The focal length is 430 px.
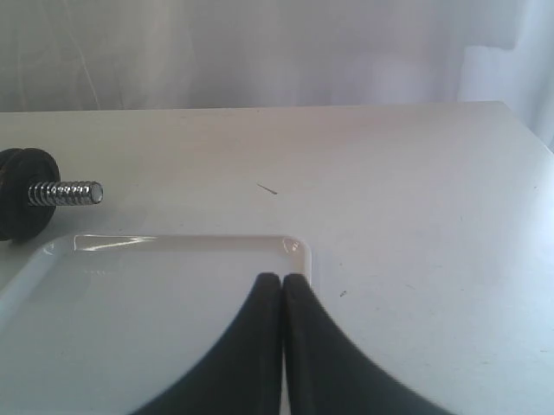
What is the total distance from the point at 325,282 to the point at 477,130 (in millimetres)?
391

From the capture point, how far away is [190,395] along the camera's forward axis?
0.204 ft

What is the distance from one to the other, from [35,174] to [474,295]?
41.9 centimetres

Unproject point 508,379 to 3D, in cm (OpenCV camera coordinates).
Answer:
(16.1, 13.2, 29.9)

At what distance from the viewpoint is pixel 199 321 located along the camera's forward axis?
13.62 inches

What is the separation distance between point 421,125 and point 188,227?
394 mm

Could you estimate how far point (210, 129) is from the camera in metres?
0.663

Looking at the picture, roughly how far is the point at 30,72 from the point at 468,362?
79.2cm

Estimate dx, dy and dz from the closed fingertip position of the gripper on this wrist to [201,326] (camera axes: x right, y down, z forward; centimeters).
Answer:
(-5.9, 7.7, 22.2)

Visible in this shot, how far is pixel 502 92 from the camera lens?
71.1cm

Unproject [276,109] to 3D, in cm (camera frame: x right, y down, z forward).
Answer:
(0.1, -13.7, 72.4)

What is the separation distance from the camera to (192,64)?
724 mm

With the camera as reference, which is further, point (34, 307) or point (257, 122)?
point (257, 122)

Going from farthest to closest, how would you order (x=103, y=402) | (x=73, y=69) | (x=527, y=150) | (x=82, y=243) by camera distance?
(x=73, y=69) → (x=527, y=150) → (x=82, y=243) → (x=103, y=402)

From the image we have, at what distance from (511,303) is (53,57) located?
75.8 cm

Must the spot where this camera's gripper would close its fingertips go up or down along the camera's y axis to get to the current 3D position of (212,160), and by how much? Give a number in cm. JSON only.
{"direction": "up", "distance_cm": 7.2}

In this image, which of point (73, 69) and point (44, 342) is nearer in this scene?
point (44, 342)

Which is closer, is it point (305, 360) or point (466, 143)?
point (305, 360)

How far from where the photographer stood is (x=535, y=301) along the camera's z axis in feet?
1.172

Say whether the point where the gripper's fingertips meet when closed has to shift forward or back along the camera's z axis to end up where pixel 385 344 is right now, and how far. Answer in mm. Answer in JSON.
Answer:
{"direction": "forward", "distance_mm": 206}

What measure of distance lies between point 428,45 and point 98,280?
58.4cm

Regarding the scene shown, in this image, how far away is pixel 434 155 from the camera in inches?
22.48

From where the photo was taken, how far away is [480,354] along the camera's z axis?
0.317 metres

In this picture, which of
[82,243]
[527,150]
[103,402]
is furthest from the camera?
[527,150]

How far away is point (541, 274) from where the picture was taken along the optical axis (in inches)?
15.06

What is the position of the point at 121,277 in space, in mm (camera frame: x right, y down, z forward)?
(-139, 80, 387)

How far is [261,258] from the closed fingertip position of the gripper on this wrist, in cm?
29.0
